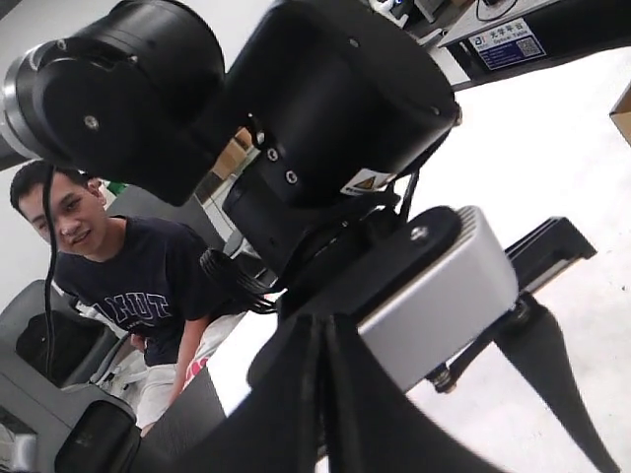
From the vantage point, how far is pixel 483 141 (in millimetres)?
595

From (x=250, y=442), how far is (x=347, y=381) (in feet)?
0.076

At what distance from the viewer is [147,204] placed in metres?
1.588

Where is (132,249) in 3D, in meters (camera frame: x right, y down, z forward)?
(-0.487, 0.093, 1.261)

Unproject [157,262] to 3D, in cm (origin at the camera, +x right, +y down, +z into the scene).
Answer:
(-43.0, 12.9, 128.1)

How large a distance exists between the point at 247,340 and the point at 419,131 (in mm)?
577

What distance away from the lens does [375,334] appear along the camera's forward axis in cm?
12.8

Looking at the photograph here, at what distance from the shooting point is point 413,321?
127 millimetres

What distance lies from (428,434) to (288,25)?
0.137m

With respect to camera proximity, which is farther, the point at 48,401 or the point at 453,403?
the point at 48,401

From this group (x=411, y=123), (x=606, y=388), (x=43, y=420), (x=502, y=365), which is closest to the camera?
(x=411, y=123)

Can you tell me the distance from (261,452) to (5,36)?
392.6 centimetres

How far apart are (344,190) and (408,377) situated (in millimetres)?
76

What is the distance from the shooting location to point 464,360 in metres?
0.185

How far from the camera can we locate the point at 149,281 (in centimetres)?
127.5

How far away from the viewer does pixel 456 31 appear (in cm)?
80.6

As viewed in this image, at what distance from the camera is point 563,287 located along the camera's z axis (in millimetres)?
358

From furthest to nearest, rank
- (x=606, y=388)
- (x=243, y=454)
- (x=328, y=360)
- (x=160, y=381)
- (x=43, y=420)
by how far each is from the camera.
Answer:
(x=160, y=381) → (x=43, y=420) → (x=606, y=388) → (x=328, y=360) → (x=243, y=454)

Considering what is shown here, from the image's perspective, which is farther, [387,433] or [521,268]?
[521,268]

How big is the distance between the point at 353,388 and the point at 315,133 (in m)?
0.106

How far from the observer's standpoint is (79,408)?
0.430 meters

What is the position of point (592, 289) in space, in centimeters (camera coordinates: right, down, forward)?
(18.9, 5.2, 33.9)

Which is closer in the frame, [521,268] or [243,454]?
[243,454]
